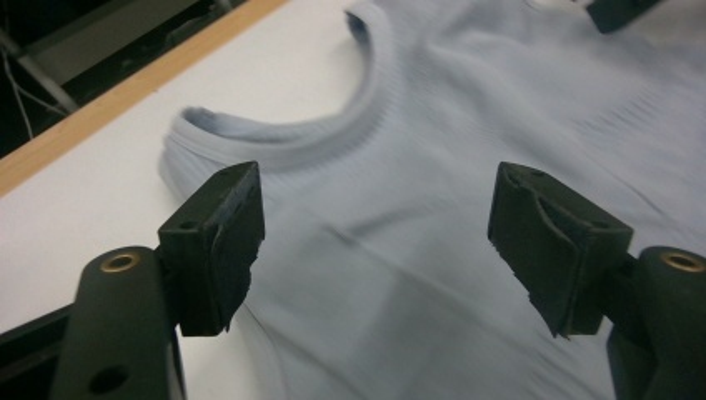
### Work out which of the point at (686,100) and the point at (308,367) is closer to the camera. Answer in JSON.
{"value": "point at (308,367)"}

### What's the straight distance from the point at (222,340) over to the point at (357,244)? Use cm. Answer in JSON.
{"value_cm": 7.9}

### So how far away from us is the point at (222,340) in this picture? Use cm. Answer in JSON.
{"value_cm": 16.8}

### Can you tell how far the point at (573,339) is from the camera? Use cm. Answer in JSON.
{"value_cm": 14.3}

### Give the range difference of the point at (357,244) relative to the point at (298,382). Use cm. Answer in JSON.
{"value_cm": 3.6}

